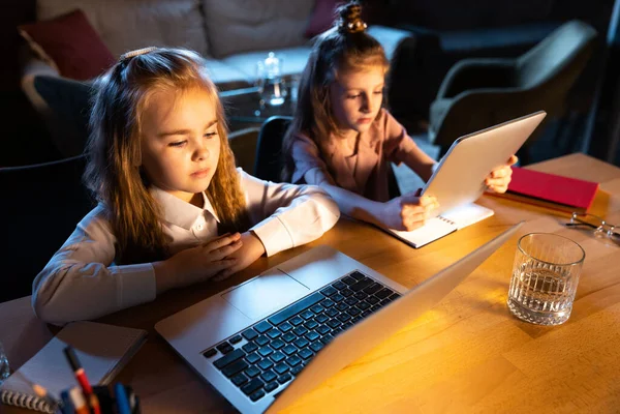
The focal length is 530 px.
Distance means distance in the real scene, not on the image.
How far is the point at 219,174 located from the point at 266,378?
55 cm

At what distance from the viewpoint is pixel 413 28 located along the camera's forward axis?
154 inches

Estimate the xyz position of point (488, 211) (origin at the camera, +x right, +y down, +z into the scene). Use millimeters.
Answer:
(406, 11, 1204)

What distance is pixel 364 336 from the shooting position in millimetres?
640

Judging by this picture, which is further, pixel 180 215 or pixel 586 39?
pixel 586 39

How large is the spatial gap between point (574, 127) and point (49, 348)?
3567mm

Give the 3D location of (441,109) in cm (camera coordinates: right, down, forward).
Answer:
(70, -52, 283)

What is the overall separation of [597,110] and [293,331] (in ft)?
9.12

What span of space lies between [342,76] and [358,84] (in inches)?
2.0

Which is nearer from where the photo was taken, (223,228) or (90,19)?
(223,228)

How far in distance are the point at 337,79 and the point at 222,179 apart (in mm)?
436

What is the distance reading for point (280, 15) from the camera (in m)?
3.95

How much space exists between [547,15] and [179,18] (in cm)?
318

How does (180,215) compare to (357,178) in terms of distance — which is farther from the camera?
(357,178)

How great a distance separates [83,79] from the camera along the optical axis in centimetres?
303

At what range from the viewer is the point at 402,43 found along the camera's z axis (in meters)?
3.60

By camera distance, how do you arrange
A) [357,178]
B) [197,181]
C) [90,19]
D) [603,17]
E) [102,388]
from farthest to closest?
[603,17]
[90,19]
[357,178]
[197,181]
[102,388]

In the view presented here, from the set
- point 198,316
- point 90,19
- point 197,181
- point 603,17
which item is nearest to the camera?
point 198,316

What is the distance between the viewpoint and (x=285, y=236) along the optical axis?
1.05m

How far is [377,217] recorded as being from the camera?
1.13 meters

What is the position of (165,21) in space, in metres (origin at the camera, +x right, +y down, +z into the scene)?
(-0.99, -1.27, 3.62)

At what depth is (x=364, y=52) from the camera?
136 cm

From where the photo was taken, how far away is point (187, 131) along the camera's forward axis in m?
0.98
